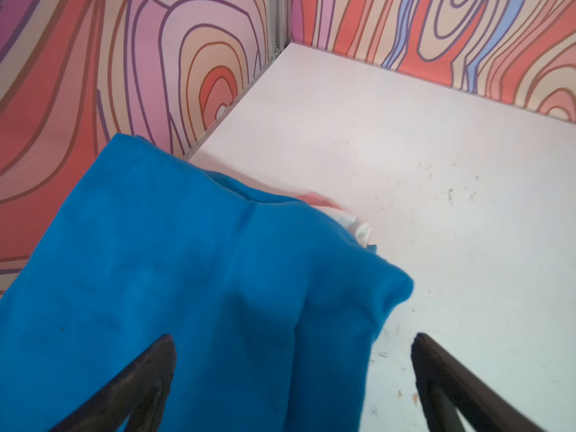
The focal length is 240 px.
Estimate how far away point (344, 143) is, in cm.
32.5
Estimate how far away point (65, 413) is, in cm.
12.5
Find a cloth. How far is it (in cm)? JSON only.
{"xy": [172, 251], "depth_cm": 17.0}
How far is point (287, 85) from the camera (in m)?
0.384
